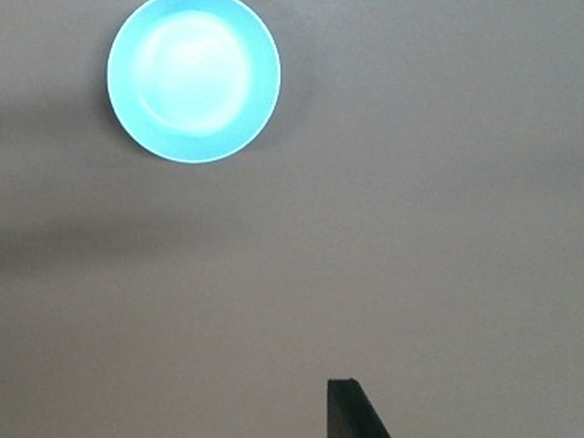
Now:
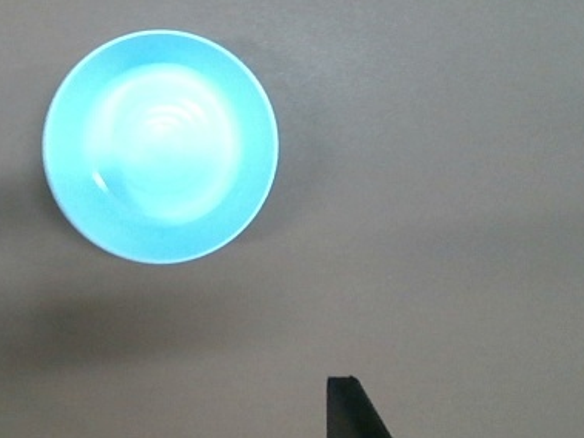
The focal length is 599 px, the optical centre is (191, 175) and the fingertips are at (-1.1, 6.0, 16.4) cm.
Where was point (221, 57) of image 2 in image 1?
[238, 8]
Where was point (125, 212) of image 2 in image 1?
[160, 124]
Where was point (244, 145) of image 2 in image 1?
[253, 77]
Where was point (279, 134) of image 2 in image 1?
[281, 69]
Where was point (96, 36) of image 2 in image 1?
out of view
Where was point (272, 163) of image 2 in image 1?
[275, 91]
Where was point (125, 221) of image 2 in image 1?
[160, 130]
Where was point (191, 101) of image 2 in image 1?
[214, 40]
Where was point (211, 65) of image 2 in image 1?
[231, 14]
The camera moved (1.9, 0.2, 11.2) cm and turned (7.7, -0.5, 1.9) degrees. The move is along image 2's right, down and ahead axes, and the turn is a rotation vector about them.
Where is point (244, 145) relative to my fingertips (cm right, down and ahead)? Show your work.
Match in image 1: (253, 77)
Lens distortion: small
Without the rotation = (253, 77) rotated by (-7.7, 0.5, -1.9) degrees = (256, 156)
Shift in x = 256 − 244 = 12 px
Pixels from centre = 256 − 191 = 65 px
Depth = (focal length × move right − pixels from centre × move ahead) / shift = (599 × 1.9 − 65 × 11.2) / 12 = (1138.1 − 728) / 12 = 410.1 / 12 = 34.2 cm
Right of the camera = (x − centre x) × depth / focal length = (244 − 191) × 34.2 / 599 = 3.0 cm
Down from the camera = (y − centre y) × depth / focal length = (145 − 175) × 34.2 / 599 = -1.7 cm
Offset = (right, down, depth) − fingertips = (3.0, -1.7, 34.2) − (-1.1, 6.0, 16.4) = (4.1, -7.7, 17.8) cm
If I closed now, would that point be between the fingertips? no
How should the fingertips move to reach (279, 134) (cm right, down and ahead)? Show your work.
Match in image 1: (281, 69)
Lens distortion: small, but the parallax is too slight for a reliable depth
Depth by eye ≈ 35.2 cm
Right of the camera = (x − centre x) × depth / focal length = (279 − 191) × 35.2 / 599 = 5.2 cm
Down from the camera = (y − centre y) × depth / focal length = (134 − 175) × 35.2 / 599 = -2.4 cm
Offset = (right, down, depth) − fingertips = (5.2, -2.4, 35.2) − (-1.1, 6.0, 16.4) = (6.3, -8.4, 18.8) cm
If I closed now, would that point be between the fingertips? no
